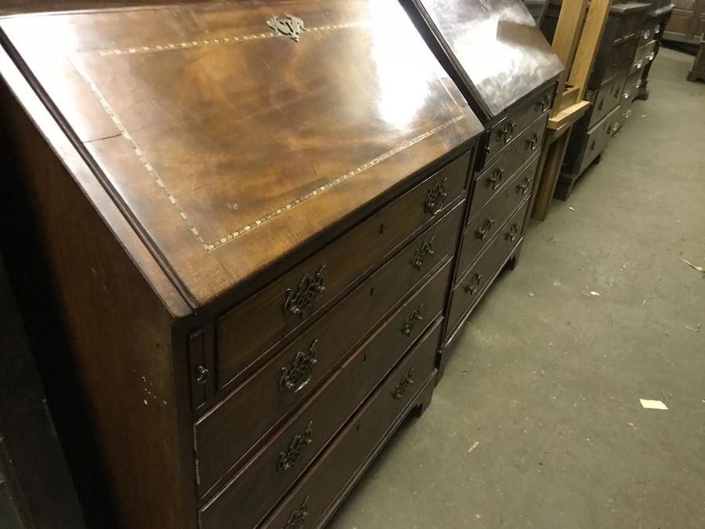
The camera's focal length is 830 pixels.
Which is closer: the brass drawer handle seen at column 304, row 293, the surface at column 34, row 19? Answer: surface at column 34, row 19
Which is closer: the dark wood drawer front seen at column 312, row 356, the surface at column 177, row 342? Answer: surface at column 177, row 342
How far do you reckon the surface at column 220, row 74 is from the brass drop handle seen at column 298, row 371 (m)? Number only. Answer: 0.50
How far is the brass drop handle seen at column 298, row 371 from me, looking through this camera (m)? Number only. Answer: 1.41
